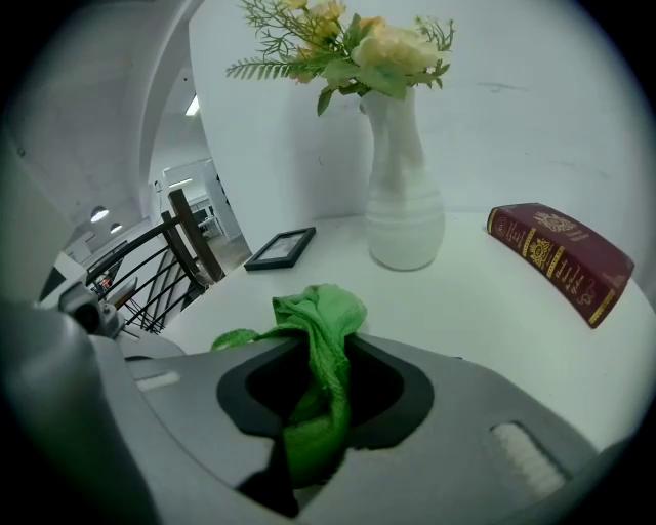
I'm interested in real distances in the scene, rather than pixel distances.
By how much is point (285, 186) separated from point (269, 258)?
29.7 cm

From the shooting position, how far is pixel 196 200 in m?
3.370

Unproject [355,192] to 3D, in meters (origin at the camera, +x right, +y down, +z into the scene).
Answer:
(0.069, -0.174, 0.379)

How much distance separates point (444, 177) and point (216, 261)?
2116 millimetres

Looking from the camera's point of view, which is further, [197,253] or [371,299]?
[197,253]

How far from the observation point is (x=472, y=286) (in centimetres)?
12.9

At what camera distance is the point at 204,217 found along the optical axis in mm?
3950

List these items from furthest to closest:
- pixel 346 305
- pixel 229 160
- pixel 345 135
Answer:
pixel 229 160 > pixel 345 135 > pixel 346 305

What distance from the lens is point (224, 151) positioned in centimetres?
48.5

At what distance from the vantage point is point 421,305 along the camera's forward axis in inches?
5.30

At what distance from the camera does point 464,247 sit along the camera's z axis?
7.20 inches

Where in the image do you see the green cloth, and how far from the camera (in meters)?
(323, 320), 0.097 meters

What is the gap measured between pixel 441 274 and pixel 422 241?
5.1cm

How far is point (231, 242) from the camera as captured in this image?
387.3cm

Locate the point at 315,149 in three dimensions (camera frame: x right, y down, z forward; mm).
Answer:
(-35, -292, 358)

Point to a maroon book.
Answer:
(558, 257)

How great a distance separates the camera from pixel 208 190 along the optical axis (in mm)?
3393

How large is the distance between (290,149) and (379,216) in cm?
38.9

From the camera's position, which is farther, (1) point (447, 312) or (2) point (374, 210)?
(2) point (374, 210)
